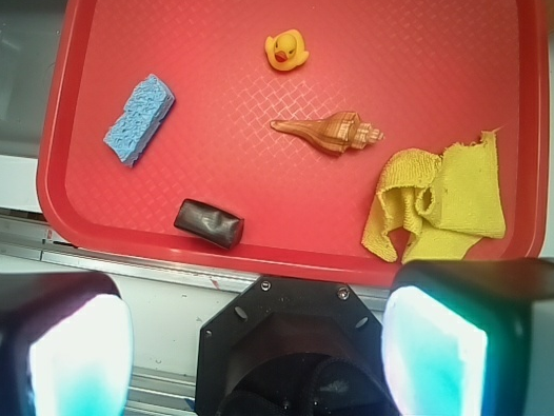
Operator: How wide is the rubber duck at pixel (285, 50), so I know how far to open the claw? I need it in m. Return JSON.
Robot: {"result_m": 0.031}
Operator: Can you estimate how wide the box at pixel (209, 221) actually is? I need it in m. Return JSON.
Robot: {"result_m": 0.023}
Operator: How long do you think the blue sponge at pixel (139, 118) is? I need it in m. Return JSON.
Robot: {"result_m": 0.068}
Operator: Need depth of the crumpled yellow cloth at pixel (440, 200) from the camera. I need it in m. Return JSON.
Robot: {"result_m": 0.251}
Operator: What size is the box at pixel (209, 221) along its longest edge? I need it in m. Return JSON.
Robot: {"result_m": 0.047}
